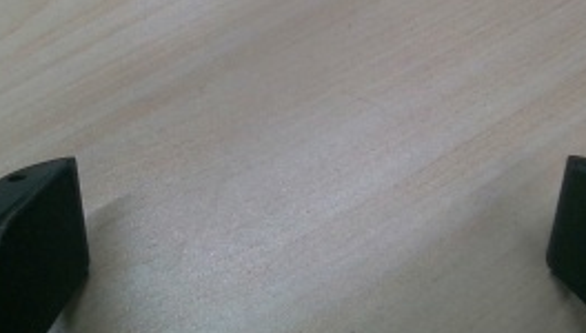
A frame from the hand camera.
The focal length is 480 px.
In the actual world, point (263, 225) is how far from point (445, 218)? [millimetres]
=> 39 mm.
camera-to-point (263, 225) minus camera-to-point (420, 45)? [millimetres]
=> -20 mm.
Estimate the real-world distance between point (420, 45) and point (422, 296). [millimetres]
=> 62 mm.
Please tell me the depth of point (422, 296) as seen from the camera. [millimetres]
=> 98 mm.
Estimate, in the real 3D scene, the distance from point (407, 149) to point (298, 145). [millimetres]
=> 25 mm.
